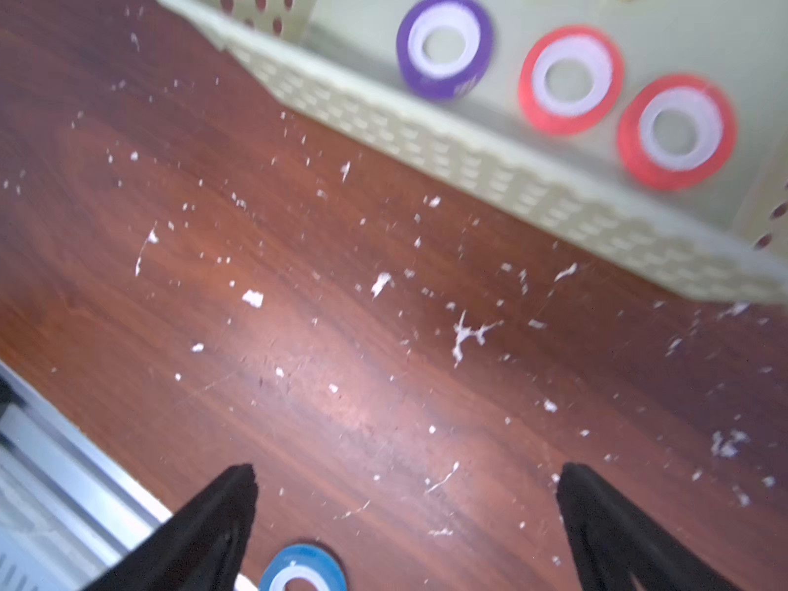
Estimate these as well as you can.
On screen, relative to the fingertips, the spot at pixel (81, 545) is lower.
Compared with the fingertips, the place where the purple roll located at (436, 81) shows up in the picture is higher.
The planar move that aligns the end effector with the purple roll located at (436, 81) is 3 centimeters right and 11 centimeters up.
